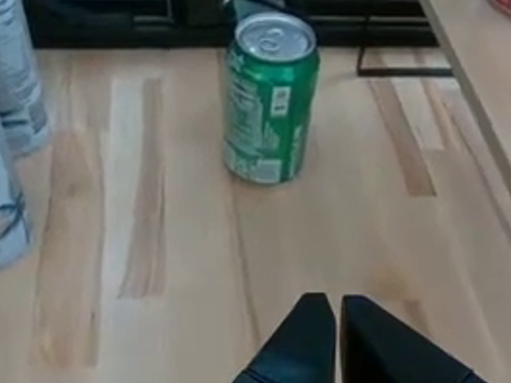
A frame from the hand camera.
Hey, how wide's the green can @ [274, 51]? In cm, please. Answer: 6.1 cm
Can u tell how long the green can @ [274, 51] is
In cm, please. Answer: 12.6 cm
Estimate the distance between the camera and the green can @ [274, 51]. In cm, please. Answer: 41.4 cm
